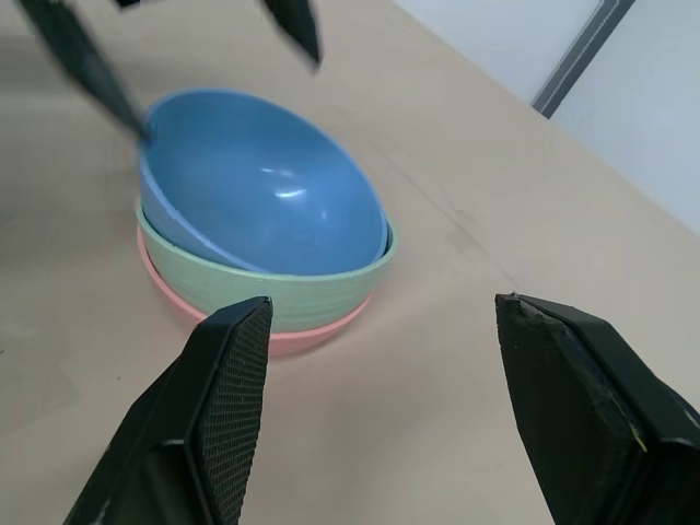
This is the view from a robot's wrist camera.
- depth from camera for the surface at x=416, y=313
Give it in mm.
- 301 millimetres
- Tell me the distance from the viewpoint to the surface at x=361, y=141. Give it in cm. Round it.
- 43 centimetres
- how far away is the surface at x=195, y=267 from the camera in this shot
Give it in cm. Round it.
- 19 centimetres
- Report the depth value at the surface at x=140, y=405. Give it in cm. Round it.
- 6 centimetres
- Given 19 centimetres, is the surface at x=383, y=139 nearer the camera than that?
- no
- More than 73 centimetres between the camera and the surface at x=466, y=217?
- no
